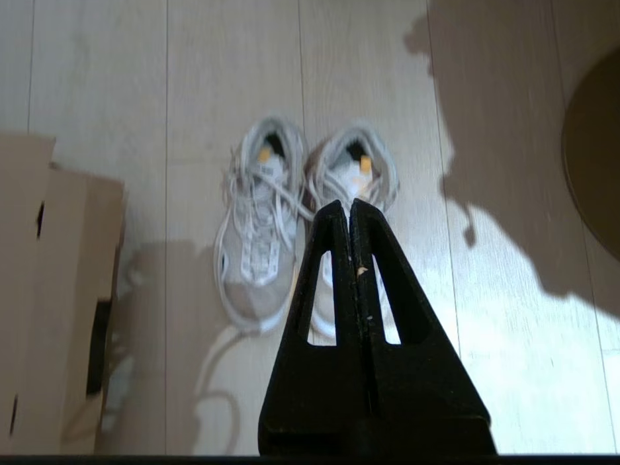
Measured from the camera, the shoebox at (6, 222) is 481 millimeters away.
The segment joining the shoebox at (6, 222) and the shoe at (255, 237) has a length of 284 millimeters.
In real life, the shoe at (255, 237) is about 272 millimeters long.
